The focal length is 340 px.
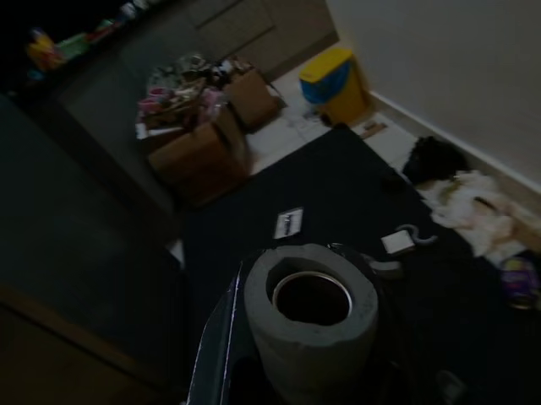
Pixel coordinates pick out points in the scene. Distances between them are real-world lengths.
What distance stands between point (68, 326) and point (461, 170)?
43.89 inches

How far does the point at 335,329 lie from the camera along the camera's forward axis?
2.42 inches

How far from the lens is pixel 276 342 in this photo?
0.199 ft

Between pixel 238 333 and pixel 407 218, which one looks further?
pixel 407 218

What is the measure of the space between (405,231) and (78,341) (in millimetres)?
885

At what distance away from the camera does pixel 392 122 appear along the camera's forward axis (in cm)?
142.6

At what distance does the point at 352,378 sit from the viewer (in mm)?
63

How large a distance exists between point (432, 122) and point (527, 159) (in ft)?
1.232

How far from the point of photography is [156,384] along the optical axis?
3.037 feet

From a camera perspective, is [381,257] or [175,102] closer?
[381,257]

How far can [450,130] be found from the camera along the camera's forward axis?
1.049m

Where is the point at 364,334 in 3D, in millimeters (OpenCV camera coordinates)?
(17, 25, 62)

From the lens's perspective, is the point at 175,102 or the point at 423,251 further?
the point at 175,102

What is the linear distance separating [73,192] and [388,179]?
970 millimetres

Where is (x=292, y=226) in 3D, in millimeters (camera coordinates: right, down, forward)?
(72, 101, 1236)

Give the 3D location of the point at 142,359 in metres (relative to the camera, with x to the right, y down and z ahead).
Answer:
(-0.339, 0.420, 0.891)

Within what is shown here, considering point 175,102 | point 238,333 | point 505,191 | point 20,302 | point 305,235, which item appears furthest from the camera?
point 175,102

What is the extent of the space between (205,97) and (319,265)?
1.648 metres

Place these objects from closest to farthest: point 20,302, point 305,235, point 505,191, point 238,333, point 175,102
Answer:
point 238,333, point 20,302, point 505,191, point 305,235, point 175,102

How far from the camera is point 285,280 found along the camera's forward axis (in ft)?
0.237

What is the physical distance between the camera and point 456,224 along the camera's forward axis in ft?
3.074

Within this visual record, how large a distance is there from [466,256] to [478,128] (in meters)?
0.344

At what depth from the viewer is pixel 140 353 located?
0.895 meters
